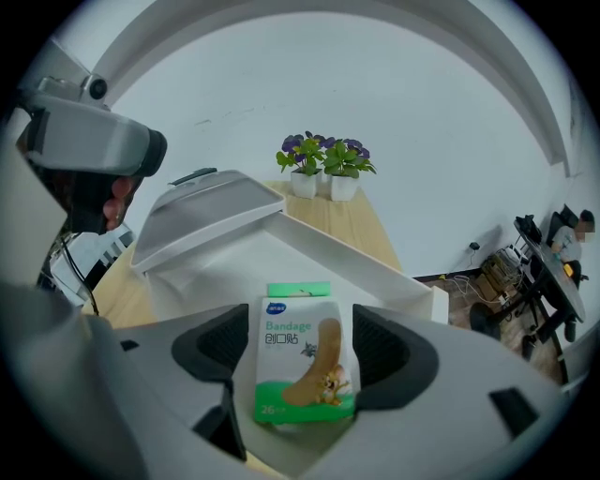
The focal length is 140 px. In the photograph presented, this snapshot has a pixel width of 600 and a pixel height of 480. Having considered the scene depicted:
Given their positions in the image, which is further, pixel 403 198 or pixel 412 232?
pixel 412 232

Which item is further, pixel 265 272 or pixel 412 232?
pixel 412 232

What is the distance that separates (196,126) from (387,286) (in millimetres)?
697

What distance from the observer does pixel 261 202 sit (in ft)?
0.557

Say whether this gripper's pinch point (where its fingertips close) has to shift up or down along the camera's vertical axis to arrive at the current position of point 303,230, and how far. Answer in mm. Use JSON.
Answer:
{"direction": "up", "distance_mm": 62}

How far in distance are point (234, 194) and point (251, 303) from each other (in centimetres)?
15.3

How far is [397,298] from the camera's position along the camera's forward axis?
0.397 feet

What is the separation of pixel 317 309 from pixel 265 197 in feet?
0.485

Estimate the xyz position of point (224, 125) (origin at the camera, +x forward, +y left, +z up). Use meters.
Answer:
(0.374, 0.259, 0.386)

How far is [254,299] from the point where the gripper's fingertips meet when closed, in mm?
62

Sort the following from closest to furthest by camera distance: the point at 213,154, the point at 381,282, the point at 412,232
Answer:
the point at 381,282, the point at 213,154, the point at 412,232

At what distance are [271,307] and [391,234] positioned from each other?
0.693 meters

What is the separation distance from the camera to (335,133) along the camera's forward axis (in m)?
0.385

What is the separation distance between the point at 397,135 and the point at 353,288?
0.522 metres

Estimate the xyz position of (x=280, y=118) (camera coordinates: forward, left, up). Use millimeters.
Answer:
(364, 61, 374)

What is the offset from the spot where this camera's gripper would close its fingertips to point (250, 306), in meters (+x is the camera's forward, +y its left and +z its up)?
(0.035, 0.047, -0.021)

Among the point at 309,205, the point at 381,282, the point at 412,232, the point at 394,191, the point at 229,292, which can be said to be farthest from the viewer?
the point at 412,232

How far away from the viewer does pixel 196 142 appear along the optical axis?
404mm

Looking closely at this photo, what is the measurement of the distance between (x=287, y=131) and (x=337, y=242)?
1.429ft

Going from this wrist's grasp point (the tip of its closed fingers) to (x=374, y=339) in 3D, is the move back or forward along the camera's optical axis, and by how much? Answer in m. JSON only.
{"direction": "back", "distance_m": 0.048}

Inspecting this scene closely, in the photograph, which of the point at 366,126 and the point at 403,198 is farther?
the point at 403,198

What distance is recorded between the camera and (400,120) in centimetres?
32.4

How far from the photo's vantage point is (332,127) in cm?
37.2

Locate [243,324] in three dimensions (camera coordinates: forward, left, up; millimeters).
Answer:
(77, 36, -55)

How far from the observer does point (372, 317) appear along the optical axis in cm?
6.5

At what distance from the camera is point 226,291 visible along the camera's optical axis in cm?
15.3

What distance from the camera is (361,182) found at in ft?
1.573
